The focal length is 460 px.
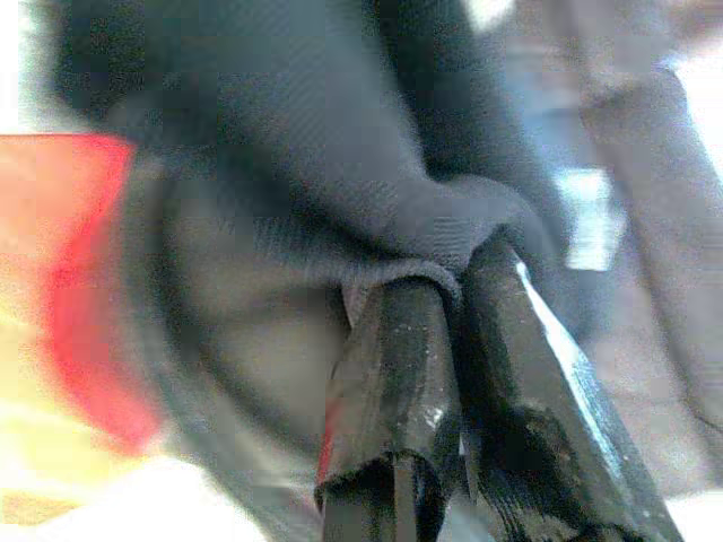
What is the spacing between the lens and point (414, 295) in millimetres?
65

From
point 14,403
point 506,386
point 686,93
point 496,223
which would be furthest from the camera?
point 686,93

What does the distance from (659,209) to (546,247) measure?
95.2 cm

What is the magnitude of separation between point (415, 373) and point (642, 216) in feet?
3.287

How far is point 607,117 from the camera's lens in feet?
2.924

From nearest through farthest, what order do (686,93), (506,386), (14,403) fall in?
(506,386) → (14,403) → (686,93)

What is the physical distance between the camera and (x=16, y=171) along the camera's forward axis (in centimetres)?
31.0

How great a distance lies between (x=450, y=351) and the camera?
61mm

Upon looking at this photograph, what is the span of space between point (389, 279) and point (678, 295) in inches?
40.74

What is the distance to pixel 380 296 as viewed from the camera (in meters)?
0.067

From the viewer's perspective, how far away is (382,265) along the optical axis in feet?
0.228

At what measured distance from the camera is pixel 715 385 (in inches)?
35.80

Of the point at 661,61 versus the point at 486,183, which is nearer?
the point at 486,183

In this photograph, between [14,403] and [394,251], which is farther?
[14,403]

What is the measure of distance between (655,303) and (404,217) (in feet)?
3.374

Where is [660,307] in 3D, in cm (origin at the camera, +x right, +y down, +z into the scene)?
(60.4, 8.9, 90.9)

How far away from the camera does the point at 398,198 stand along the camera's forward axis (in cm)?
7.3

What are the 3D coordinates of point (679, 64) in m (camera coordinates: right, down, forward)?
(0.606, -0.378, 0.858)

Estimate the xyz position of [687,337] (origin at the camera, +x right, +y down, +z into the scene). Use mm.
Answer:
(655, 148, 903)

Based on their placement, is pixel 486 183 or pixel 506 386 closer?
pixel 506 386

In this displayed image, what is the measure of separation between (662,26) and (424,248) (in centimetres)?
104.0

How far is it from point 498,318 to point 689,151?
40.22 inches

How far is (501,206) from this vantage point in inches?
3.35
